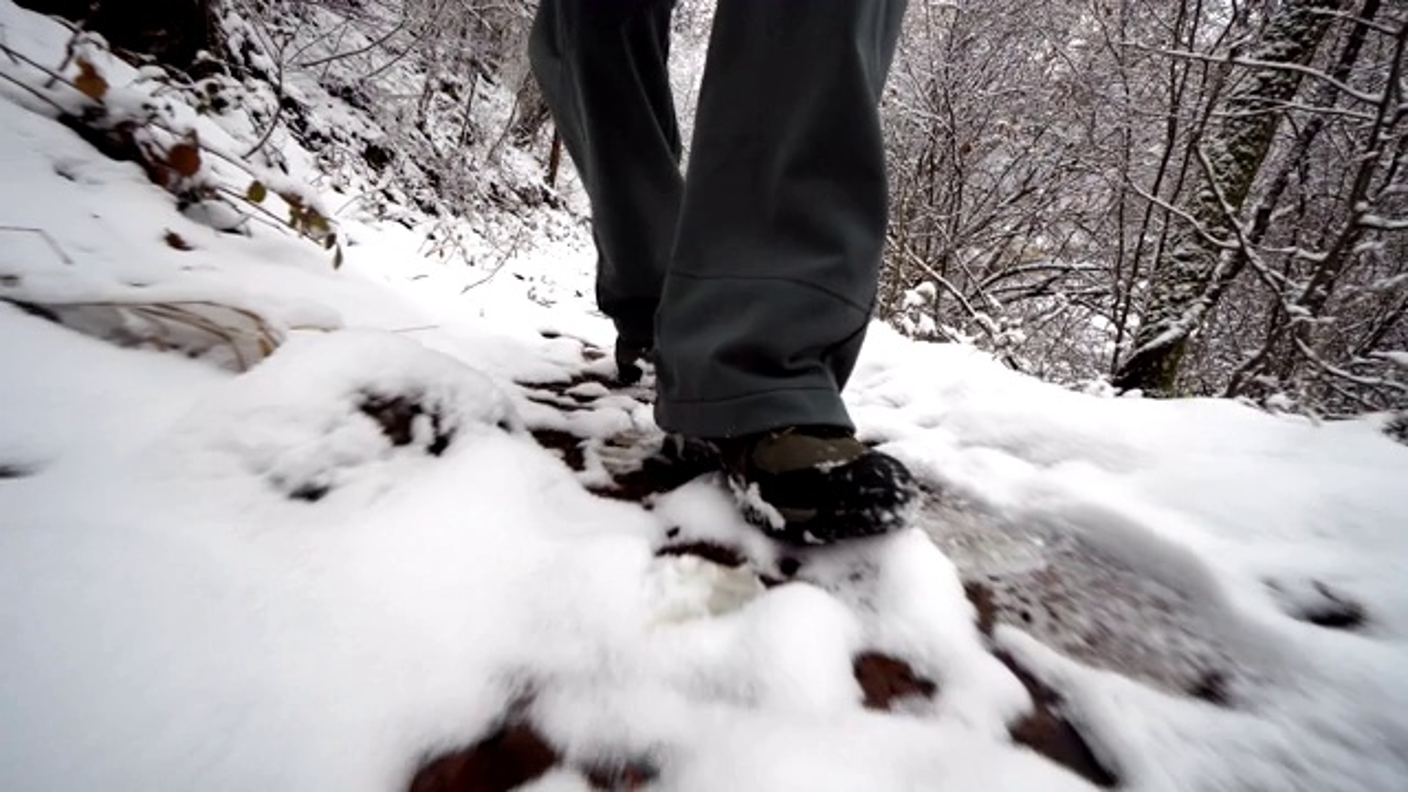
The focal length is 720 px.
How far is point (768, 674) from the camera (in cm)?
46.7
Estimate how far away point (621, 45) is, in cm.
90.1
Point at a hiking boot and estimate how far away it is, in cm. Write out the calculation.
Position in the image: (817, 485)
Endpoints: (722, 465), (911, 502)
Size in the image = sqrt((911 - 722)^2 + (502 - 465)^2) = 193 px
Actual size: about 16.5 cm
Distance = focal length * actual size / size in the image = 720 * 16.5 / 193 = 61.6 cm
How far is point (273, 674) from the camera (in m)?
0.396
